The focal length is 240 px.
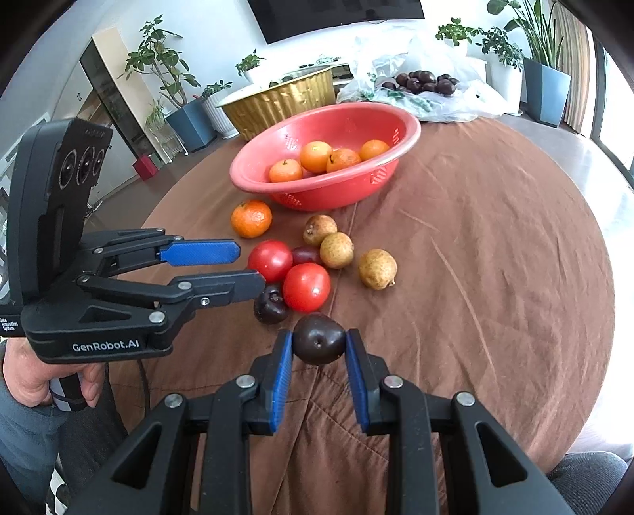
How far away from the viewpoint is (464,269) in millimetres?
153

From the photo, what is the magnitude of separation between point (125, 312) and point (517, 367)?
209mm

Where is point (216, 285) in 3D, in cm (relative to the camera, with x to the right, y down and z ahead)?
(-5.3, 0.5, 12.0)

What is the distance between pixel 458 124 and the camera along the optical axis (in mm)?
276

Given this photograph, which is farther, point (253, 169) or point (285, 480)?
point (253, 169)

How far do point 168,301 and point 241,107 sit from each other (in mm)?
371

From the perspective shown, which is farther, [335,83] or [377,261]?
[335,83]

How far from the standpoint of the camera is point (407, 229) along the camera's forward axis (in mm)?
188

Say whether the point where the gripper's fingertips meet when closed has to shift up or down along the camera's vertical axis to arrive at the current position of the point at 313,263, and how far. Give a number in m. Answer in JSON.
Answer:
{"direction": "up", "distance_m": 0.044}

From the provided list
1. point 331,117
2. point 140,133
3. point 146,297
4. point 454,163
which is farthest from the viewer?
point 140,133

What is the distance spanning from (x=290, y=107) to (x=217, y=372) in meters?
0.380

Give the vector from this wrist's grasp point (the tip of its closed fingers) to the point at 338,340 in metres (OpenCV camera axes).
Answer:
(0.008, -0.005, -0.016)

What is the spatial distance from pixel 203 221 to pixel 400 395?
29.6 centimetres

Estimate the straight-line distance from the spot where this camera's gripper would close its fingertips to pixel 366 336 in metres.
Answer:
0.035

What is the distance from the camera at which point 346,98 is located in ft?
1.078

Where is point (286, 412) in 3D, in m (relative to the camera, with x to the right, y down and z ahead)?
(-0.019, 0.083, 0.130)

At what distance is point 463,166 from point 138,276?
1.408ft

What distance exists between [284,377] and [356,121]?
11.57 inches

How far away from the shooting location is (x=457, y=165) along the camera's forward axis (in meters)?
0.220

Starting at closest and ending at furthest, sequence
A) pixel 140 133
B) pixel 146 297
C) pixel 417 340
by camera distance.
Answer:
pixel 146 297, pixel 417 340, pixel 140 133

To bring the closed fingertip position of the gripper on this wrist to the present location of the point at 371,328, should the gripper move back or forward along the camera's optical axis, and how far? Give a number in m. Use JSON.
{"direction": "forward", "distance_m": 0.021}

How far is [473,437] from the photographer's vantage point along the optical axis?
1.84 inches

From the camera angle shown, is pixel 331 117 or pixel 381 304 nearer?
pixel 381 304

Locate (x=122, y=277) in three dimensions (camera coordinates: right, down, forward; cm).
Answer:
(-30.1, 0.4, 28.4)

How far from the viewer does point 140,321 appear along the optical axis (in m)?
0.076

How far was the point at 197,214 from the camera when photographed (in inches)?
11.87

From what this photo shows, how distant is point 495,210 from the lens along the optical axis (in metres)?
0.173
